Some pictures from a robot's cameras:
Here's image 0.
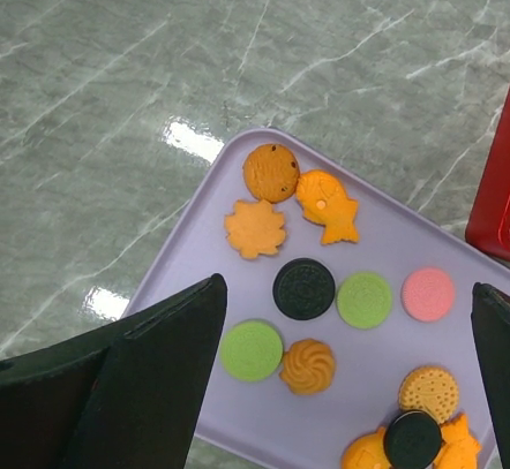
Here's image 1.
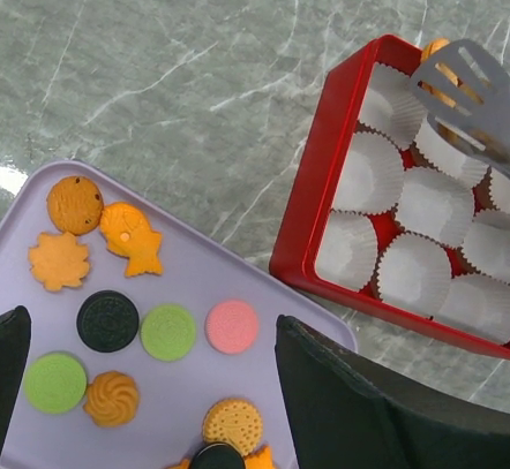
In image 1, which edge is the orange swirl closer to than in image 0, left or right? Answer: left
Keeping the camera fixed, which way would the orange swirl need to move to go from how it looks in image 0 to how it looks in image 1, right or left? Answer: left
